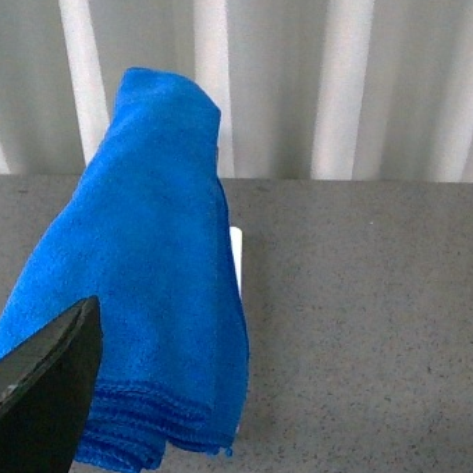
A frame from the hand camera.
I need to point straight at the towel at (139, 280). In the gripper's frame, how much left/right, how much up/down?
Shift 7.3 centimeters left and 9.9 centimeters down.
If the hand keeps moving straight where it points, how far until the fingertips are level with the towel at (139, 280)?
That'd be 14.0 centimeters.
